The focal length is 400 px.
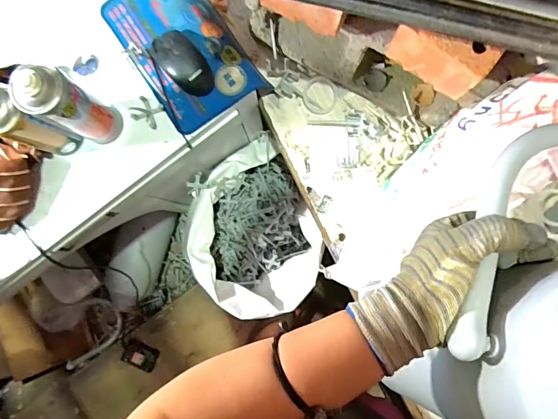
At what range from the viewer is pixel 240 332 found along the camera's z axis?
1.355m

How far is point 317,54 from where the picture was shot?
715mm

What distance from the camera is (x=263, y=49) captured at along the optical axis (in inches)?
28.77

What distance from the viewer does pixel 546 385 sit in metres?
0.251

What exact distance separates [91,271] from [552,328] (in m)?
1.371

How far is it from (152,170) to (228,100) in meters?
0.177

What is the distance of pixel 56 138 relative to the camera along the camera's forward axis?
616mm

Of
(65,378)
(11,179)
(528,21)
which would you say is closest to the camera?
(528,21)

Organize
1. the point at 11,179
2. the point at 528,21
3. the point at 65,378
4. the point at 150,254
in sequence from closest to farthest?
the point at 528,21
the point at 11,179
the point at 150,254
the point at 65,378

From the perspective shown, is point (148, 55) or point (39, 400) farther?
point (39, 400)

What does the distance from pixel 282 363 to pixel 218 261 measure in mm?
815

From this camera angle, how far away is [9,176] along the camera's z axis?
60.5 centimetres

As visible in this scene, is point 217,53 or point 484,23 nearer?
point 484,23

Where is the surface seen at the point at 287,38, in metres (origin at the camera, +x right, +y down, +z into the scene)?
(0.015, -0.301, 0.713)

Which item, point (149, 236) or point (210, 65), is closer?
point (210, 65)

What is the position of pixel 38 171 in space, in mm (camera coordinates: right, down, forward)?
(-406, -63, 671)

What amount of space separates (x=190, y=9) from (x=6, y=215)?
17.51 inches

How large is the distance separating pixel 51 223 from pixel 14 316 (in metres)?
1.060

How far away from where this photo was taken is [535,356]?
0.261 metres

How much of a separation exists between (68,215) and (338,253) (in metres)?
0.473

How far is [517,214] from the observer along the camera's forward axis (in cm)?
56.0

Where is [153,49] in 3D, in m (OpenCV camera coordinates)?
(-0.206, -0.261, 0.654)

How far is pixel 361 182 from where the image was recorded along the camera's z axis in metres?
0.722
